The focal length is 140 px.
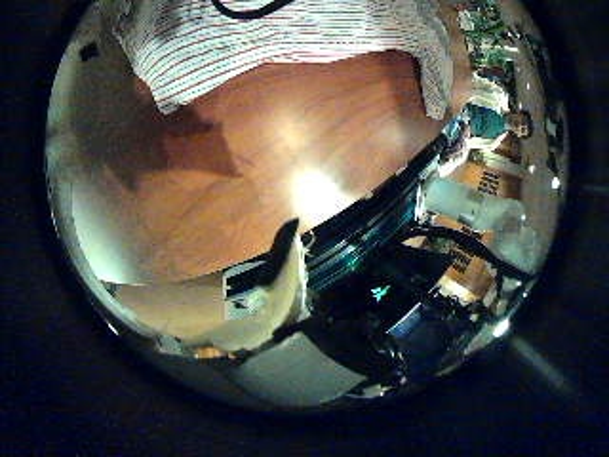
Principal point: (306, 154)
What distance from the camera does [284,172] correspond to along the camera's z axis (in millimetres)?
94

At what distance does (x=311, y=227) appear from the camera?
0.375 ft

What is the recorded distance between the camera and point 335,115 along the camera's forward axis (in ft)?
0.329

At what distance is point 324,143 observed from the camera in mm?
101

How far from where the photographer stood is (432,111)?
0.144m

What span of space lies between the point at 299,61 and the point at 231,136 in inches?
2.42

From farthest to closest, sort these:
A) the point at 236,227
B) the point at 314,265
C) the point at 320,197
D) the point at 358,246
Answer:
the point at 358,246
the point at 314,265
the point at 320,197
the point at 236,227

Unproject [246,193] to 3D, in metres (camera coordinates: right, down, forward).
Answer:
(-0.039, 0.025, 0.086)

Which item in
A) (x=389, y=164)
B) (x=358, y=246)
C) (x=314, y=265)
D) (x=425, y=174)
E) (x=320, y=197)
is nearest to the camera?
(x=320, y=197)

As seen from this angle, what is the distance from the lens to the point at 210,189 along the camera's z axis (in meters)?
0.077

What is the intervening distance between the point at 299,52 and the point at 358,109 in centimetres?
6.1

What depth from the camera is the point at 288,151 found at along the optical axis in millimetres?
92

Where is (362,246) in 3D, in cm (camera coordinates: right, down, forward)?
(11.3, 18.7, 24.9)

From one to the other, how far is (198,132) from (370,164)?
0.438ft

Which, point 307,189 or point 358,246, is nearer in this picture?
point 307,189

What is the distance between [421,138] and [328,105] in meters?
0.154

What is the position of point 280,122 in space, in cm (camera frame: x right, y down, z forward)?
(-1.6, -1.9, 8.6)

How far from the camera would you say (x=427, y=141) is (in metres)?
0.171

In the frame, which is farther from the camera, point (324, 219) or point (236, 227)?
point (324, 219)

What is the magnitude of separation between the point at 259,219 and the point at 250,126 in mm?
64

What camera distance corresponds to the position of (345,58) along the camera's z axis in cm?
9.2

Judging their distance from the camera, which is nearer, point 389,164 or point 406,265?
point 389,164

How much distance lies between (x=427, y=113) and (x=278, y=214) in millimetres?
217
